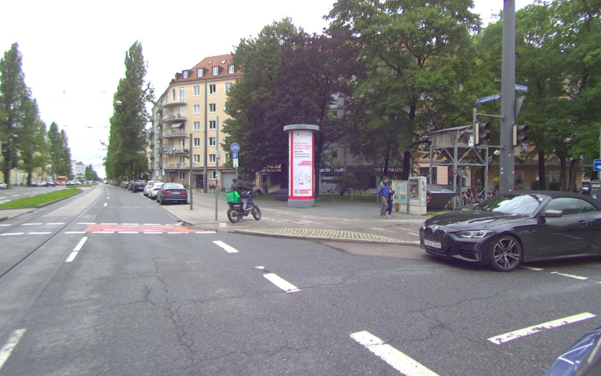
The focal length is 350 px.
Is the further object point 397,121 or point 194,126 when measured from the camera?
point 194,126

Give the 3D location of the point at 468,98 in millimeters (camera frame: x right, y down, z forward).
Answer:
(9584, -4946, 20489)

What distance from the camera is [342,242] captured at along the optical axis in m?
9.10

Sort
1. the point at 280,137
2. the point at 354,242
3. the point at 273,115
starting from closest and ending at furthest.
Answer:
1. the point at 354,242
2. the point at 273,115
3. the point at 280,137

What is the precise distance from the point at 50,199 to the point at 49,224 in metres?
13.2

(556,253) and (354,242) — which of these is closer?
(556,253)

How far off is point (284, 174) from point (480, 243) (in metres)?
22.2

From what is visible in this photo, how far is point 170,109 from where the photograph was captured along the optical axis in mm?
60249

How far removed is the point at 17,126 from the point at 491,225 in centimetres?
9119

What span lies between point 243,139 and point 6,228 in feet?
55.6

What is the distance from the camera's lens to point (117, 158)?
62.6 meters

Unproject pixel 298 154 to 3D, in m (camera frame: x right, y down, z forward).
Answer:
(-0.13, -1.72, 18.69)

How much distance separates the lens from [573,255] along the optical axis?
684cm

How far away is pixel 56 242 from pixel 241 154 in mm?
17454

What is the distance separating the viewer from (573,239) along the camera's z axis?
682 centimetres

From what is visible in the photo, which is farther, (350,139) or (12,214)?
(350,139)

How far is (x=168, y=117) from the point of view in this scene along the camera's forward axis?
5959 cm

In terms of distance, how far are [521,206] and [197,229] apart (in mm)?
8875

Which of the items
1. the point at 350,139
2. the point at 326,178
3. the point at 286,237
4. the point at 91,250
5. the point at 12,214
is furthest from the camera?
the point at 326,178

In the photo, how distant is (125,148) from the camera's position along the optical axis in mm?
62549

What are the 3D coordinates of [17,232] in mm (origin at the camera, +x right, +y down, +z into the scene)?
(-7795, 1168, 9394)

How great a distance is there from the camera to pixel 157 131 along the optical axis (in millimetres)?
76400

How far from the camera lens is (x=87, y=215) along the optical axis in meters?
14.2
